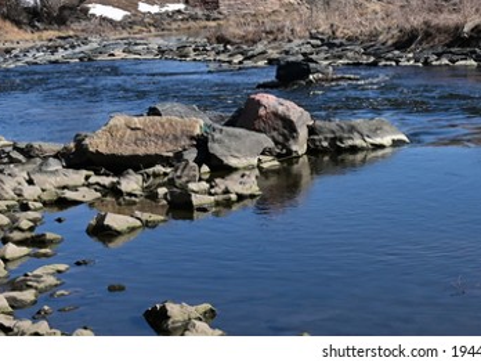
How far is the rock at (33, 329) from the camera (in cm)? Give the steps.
Opposite edges: (9, 332), (62, 333)
Physical span ≈ 28.8 cm
Apparent span = √((62 − 9)² + (333 − 332)²) = 53 px
Focal length ≈ 1310 px
Depth = focal length × physical span / apparent span = 1310 × 28.8 / 53 = 711.8 cm
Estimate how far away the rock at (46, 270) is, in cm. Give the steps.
Opposite edges: (28, 272), (69, 269)
Physical span ≈ 27.7 cm
Apparent span = √((69 − 28)² + (272 − 269)²) = 41 px
Depth = focal length × physical span / apparent span = 1310 × 27.7 / 41 = 885.0 cm
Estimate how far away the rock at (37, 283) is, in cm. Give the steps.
Opposite edges: (6, 282), (62, 282)
Physical span ≈ 36.2 cm
Apparent span = 62 − 6 = 56 px
Depth = focal length × physical span / apparent span = 1310 × 36.2 / 56 = 846.8 cm
